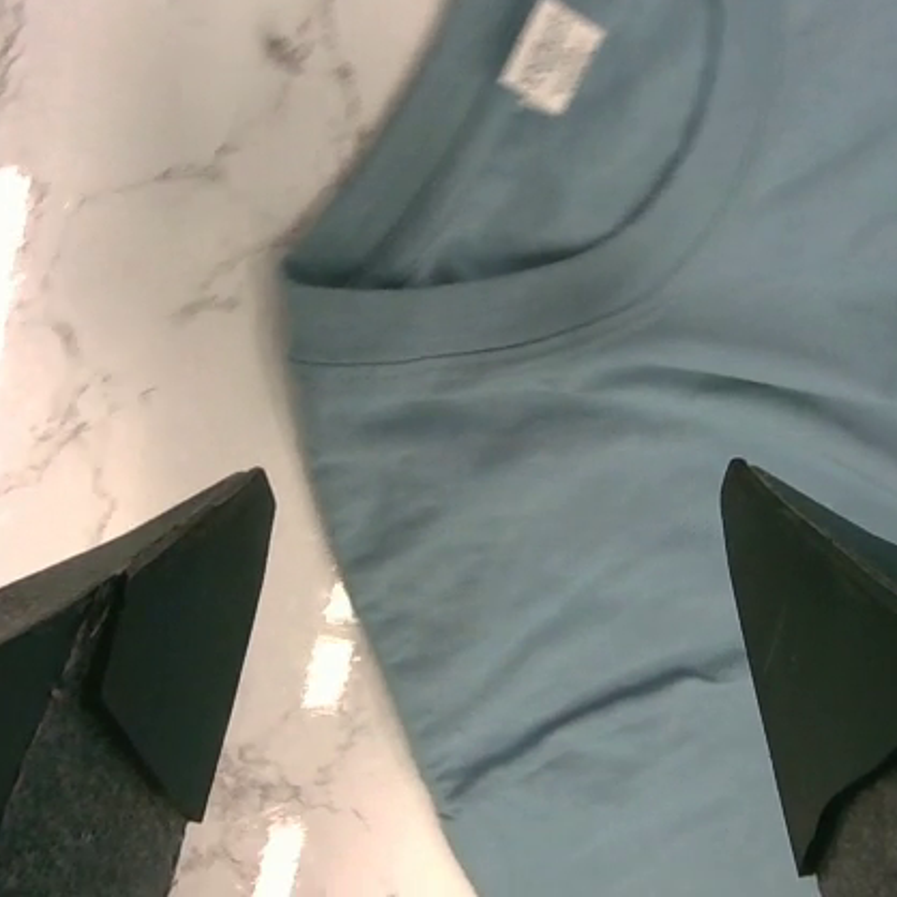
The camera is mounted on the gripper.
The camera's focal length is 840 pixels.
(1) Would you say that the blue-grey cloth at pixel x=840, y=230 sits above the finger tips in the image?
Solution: Yes.
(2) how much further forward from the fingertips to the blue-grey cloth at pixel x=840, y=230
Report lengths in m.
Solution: Roughly 0.146m.
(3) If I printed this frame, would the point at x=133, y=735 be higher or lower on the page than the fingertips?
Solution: Lower.
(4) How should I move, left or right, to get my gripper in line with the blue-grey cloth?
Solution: Right.
